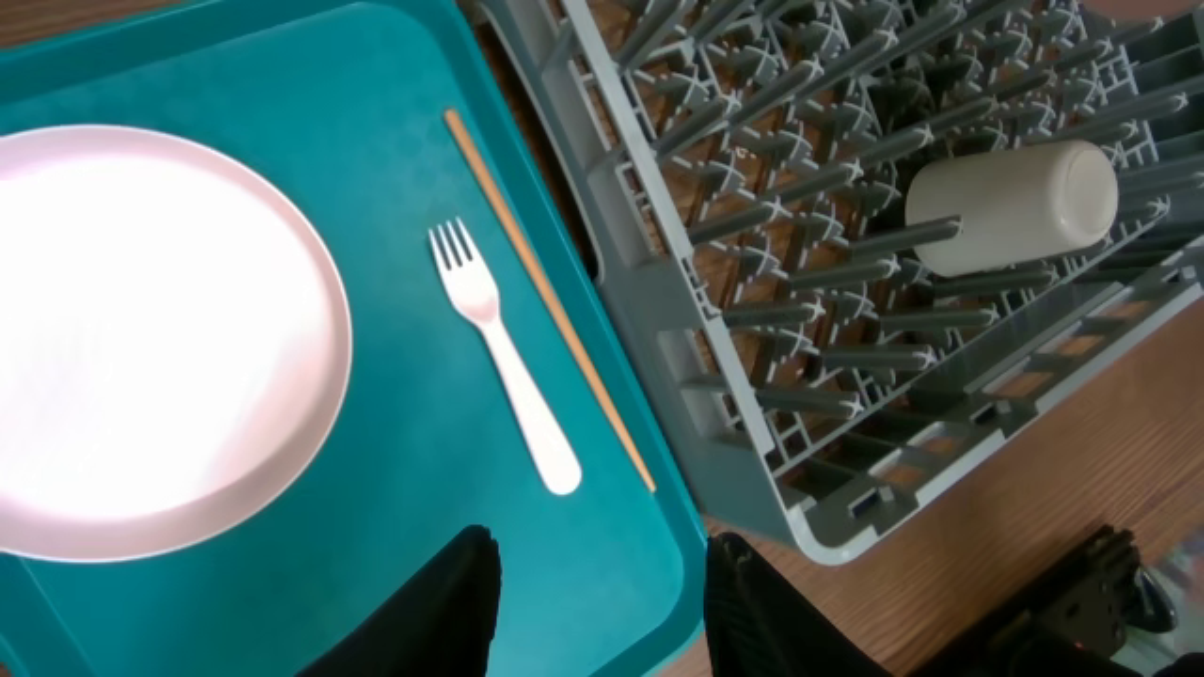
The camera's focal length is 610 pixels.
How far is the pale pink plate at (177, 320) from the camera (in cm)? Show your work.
True span ≈ 18.2 cm
Edge pixels: (175, 138), (175, 548)
Span in pixels = 548 - 138 = 410 px
Distance = focal length × true span / span in pixels = 610 × 18.2 / 410 = 27.1 cm
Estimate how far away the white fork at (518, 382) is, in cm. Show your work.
True span ≈ 15.8 cm
Edge pixels: (440, 226), (572, 489)
Span in pixels = √((572 - 440)² + (489 - 226)²) = 294 px
Distance = focal length × true span / span in pixels = 610 × 15.8 / 294 = 32.8 cm
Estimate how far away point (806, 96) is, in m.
0.378
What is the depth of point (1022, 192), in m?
0.325
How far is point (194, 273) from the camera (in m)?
0.283
